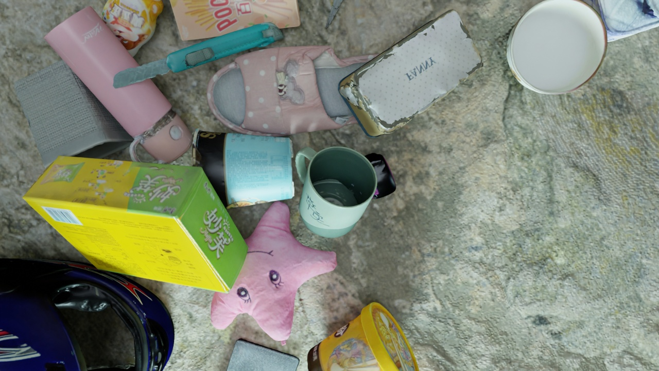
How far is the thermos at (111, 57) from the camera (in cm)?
58.1
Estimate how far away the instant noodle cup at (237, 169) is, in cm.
60.6
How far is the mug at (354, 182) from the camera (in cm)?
59.7
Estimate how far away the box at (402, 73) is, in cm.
57.7
